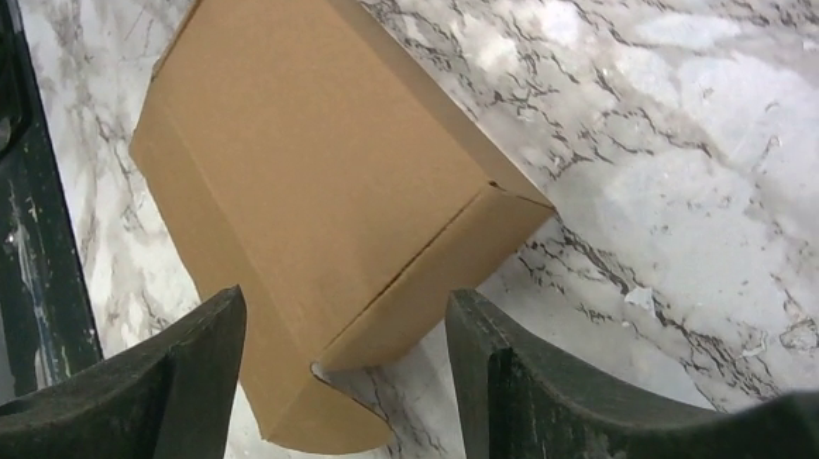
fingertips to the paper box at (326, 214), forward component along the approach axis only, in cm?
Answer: 5.1cm
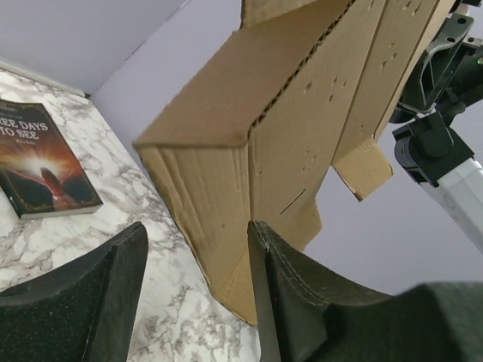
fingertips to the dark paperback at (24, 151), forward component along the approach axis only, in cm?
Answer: 25.7cm
